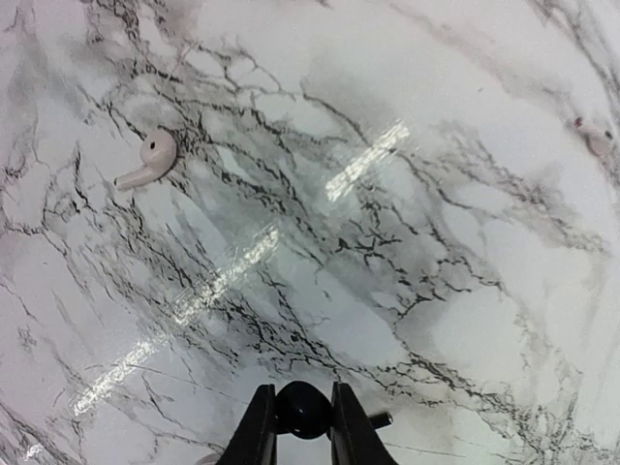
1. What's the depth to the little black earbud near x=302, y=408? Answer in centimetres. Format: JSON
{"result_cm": 8.6}
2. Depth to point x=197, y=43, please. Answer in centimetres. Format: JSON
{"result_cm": 12.8}
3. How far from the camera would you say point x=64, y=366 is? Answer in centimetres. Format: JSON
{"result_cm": 14.0}
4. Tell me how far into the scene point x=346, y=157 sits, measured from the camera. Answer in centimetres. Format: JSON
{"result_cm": 13.1}
